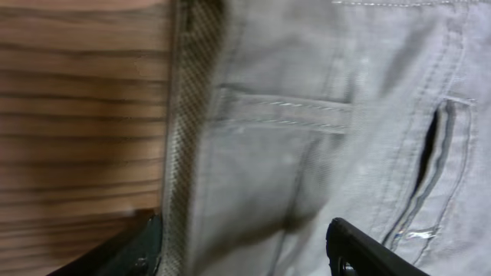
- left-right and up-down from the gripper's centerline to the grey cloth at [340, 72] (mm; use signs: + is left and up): [-43, +50]
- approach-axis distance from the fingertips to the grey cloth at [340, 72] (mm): 44
